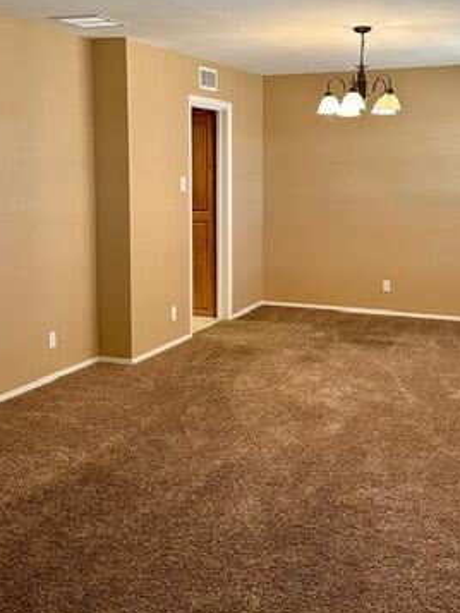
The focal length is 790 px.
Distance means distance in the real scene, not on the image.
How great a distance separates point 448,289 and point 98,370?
11.7 ft

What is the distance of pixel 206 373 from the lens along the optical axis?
5.78 meters

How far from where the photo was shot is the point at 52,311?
18.1ft

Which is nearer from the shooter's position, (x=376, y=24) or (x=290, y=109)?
(x=376, y=24)

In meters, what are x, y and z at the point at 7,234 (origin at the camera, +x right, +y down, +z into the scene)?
(-1.42, -0.46, 5.03)

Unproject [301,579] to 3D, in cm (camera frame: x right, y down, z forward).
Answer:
(26, 100, 300)

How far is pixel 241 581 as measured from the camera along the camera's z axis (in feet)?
9.81

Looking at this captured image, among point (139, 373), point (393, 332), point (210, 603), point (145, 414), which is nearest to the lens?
point (210, 603)

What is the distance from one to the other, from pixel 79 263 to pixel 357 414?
2298 mm

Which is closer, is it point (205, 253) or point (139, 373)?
point (139, 373)

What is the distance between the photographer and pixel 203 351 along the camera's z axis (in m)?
6.42

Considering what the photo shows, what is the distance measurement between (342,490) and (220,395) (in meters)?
1.61

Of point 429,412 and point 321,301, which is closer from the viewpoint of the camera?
point 429,412

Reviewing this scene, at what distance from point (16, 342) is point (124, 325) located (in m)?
0.95

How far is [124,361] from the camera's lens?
5982 mm

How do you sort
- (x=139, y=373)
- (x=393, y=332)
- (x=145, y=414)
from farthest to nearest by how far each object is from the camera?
(x=393, y=332), (x=139, y=373), (x=145, y=414)

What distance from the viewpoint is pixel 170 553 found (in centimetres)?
319

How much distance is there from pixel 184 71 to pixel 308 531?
427cm

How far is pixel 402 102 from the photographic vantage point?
7417 mm

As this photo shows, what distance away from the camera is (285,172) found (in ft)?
26.5

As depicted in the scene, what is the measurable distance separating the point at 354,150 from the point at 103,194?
296cm

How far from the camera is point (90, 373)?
226 inches

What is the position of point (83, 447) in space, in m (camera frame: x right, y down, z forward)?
(-0.79, 0.75, 4.35)
